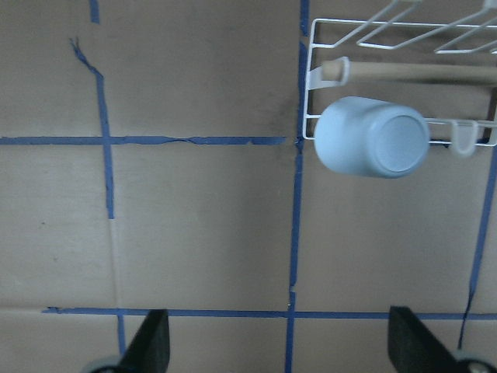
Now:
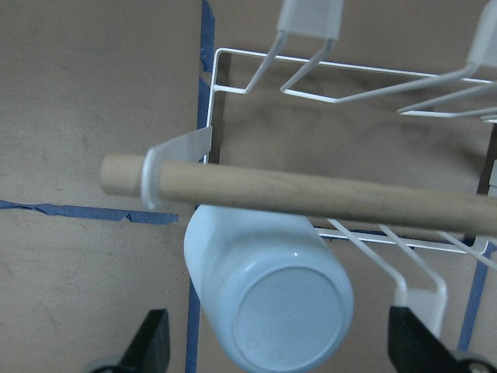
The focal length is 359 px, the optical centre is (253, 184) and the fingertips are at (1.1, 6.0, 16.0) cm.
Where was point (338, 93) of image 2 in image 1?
[393, 43]
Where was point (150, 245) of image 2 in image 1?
[266, 160]
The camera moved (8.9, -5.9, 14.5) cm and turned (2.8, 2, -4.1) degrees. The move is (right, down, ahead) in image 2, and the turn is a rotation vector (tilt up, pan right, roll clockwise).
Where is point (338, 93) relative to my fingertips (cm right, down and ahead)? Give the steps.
In image 1: (393, 43)
Lens distortion: small
Corrected for the turn = (393, 43) rotated by (-2.8, -2, 4.1) degrees = (385, 74)
Parallax in x = 385 - 338 = 47 px
Pixels from centre = 385 - 253 = 132 px
Depth = (focal length · move right - pixels from centre · move ahead) / parallax = (359 · 8.9 - 132 · 14.5) / 47 = (3195.1 - 1914) / 47 = 1281.1 / 47 = 27.3 cm
Right of the camera = (x - centre x) · depth / focal length = (338 - 253) · 27.3 / 359 = 6.5 cm
Down from the camera = (y - centre y) · depth / focal length = (93 - 184) · 27.3 / 359 = -6.9 cm
Offset = (right, down, depth) - fingertips = (6.5, -6.9, 27.3) - (1.1, 6.0, 16.0) = (5.4, -12.9, 11.3) cm
Between the fingers? no
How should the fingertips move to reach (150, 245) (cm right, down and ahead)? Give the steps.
In image 1: (266, 160)
Lens distortion: small
Corrected for the turn = (266, 160) rotated by (-2.8, -2, 4.1) degrees = (255, 178)
Parallax in x = 255 - 150 = 105 px
Pixels from centre = 255 - 253 = 2 px
Depth = (focal length · move right - pixels from centre · move ahead) / parallax = (359 · 8.9 - 2 · 14.5) / 105 = (3195.1 - 29) / 105 = 3166.1 / 105 = 30.2 cm
Right of the camera = (x - centre x) · depth / focal length = (150 - 253) · 30.2 / 359 = -8.7 cm
Down from the camera = (y - centre y) · depth / focal length = (245 - 184) · 30.2 / 359 = 5.1 cm
Offset = (right, down, depth) - fingertips = (-8.7, 5.1, 30.2) - (1.1, 6.0, 16.0) = (-9.8, -0.9, 14.2) cm
Between the fingers? no
